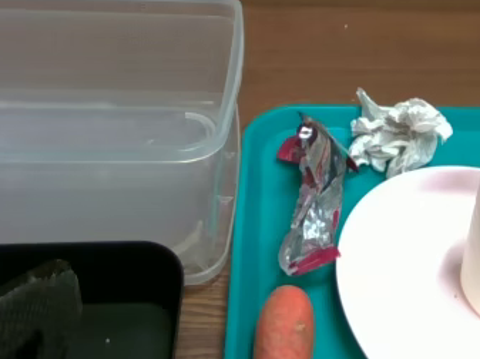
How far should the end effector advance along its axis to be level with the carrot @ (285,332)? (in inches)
For the fingertips to be even with the carrot @ (285,332), the arm must advance 3.3 in.
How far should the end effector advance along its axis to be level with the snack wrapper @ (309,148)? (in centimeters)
The snack wrapper @ (309,148) lies ahead of the gripper tips, along the gripper axis, by 19.0 cm.
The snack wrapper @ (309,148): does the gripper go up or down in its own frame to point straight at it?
In the gripper frame, the vertical direction toward the snack wrapper @ (309,148) is down.
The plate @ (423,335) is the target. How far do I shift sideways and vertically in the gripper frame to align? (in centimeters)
To line the gripper up with the plate @ (423,335) in its own frame, it should move 6.7 cm right and 14.0 cm down.
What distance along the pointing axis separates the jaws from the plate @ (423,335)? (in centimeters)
The axial distance from the jaws to the plate @ (423,335) is 10.2 cm.
